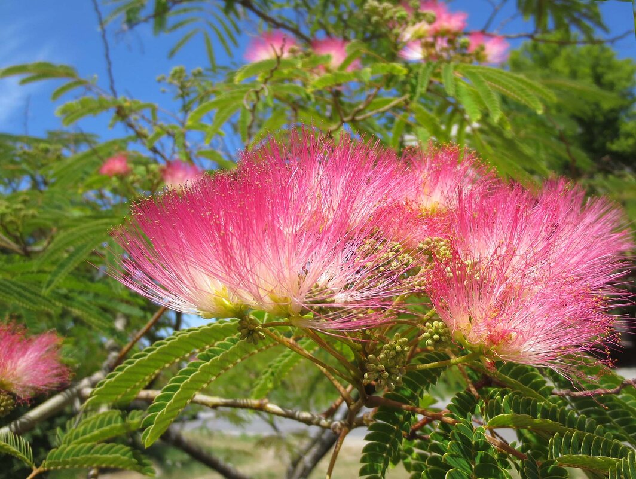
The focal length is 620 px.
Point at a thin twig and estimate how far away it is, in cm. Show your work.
Pixel: (257, 406)
Edges: (83, 390), (364, 423)
Apparent size = sqrt((364 - 83)^2 + (423 - 390)^2) = 283 px
Actual size: about 8.1 cm
Depth = focal length * actual size / apparent size = 620 * 8.1 / 283 = 17.7 cm
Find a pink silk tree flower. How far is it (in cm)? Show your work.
Pixel: (274, 238)
Edges: (124, 256), (384, 228)
Apparent size = sqrt((384 - 124)^2 + (256 - 228)^2) = 262 px
Actual size: about 5.7 cm
Depth = focal length * actual size / apparent size = 620 * 5.7 / 262 = 13.5 cm
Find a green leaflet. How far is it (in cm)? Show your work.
Pixel: (157, 361)
Edges: (86, 403), (235, 320)
Apparent size = sqrt((235 - 86)^2 + (403 - 320)^2) = 171 px
Actual size: about 4.8 cm
Depth = focal length * actual size / apparent size = 620 * 4.8 / 171 = 17.4 cm
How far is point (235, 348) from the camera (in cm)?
16.9
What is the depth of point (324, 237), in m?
0.134
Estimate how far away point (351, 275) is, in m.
0.138
